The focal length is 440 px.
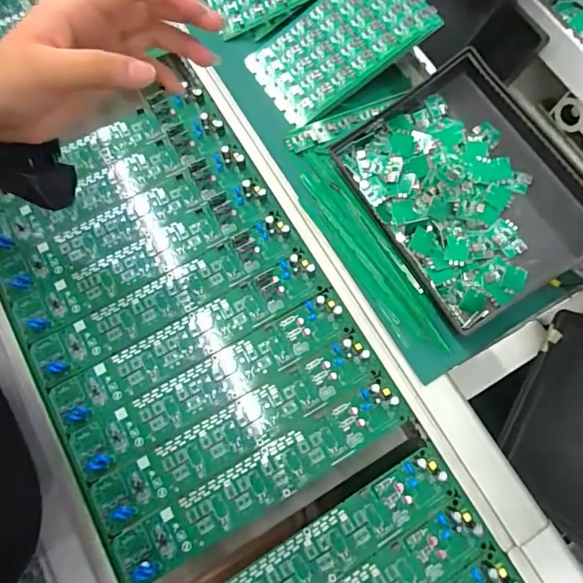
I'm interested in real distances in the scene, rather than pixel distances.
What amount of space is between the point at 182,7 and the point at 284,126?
250 mm

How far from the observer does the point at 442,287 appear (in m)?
0.41

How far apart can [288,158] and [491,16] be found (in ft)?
0.92

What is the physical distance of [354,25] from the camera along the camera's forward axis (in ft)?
1.57

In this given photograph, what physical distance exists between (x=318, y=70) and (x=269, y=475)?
1.385 ft

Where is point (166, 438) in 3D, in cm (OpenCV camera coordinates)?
(-11.3, 13.3, 40.0)

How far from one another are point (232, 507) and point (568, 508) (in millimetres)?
301

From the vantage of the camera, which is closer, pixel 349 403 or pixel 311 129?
pixel 349 403

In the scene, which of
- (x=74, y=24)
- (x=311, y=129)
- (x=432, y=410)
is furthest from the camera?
(x=311, y=129)

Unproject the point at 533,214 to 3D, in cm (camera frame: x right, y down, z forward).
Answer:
(22.8, -7.2, 41.4)

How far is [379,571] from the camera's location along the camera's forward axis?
37.0 cm

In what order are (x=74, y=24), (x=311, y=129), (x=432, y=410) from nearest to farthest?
(x=74, y=24) → (x=432, y=410) → (x=311, y=129)

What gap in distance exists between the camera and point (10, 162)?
11.34 inches

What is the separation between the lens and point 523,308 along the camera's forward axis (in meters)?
0.42

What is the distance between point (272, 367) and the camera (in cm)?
42.0

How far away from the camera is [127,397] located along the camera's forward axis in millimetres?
409

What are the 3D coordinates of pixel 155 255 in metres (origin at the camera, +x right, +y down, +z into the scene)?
(-0.139, -0.037, 0.451)

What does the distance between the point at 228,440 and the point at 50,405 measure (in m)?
0.17

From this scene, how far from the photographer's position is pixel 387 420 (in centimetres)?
40.8

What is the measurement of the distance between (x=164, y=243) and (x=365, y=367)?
23.9 cm

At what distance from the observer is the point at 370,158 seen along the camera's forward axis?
17.44 inches

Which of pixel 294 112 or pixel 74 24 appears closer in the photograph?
pixel 74 24

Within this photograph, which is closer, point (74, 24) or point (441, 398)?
point (74, 24)
